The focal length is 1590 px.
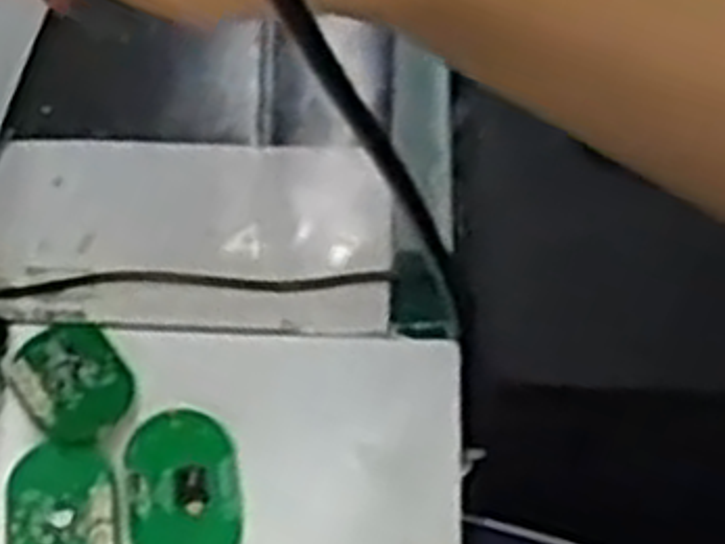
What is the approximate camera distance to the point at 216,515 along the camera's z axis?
0.468 meters

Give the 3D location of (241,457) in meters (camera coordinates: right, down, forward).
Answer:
(-0.037, 0.056, 0.480)

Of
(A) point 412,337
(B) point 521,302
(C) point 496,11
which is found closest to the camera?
(C) point 496,11

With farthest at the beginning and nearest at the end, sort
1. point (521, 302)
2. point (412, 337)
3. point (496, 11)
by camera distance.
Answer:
1. point (521, 302)
2. point (412, 337)
3. point (496, 11)

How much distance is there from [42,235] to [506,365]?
192mm

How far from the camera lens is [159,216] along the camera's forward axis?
533 millimetres

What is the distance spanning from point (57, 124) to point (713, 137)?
22.4 centimetres

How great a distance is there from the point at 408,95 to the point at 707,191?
118mm

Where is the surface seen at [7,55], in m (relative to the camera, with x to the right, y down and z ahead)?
(-0.125, -0.076, 0.548)

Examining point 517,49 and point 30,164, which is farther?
point 30,164

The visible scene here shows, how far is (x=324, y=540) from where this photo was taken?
0.466 metres

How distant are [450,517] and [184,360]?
9.5cm

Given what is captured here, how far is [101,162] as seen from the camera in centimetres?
54.5

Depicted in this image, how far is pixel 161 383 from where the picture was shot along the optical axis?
0.491 metres

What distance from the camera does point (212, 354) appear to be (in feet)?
1.644

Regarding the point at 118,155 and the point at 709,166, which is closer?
the point at 709,166

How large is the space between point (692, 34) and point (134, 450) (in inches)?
7.97

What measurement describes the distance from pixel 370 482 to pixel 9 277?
13.9 cm

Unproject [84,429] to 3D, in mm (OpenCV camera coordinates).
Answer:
(-84, 48, 476)

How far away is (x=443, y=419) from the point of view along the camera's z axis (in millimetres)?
494

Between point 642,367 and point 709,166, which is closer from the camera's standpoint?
point 709,166

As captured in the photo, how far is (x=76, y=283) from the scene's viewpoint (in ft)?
1.686

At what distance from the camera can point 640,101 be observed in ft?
1.546
